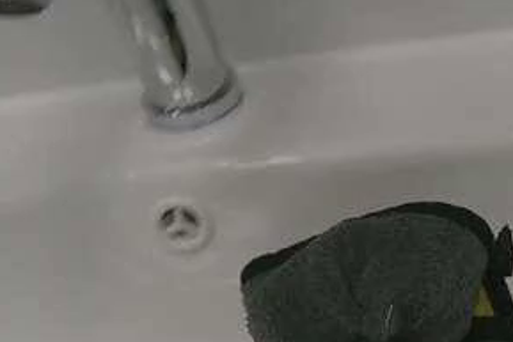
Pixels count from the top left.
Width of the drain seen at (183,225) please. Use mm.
My estimate is 28 mm.
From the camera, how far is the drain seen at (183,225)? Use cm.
The camera is 32.8 cm from the drain seen at (183,225).
